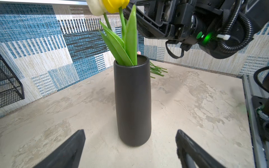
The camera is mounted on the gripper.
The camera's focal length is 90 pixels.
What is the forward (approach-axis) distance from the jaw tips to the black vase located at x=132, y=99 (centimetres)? 9
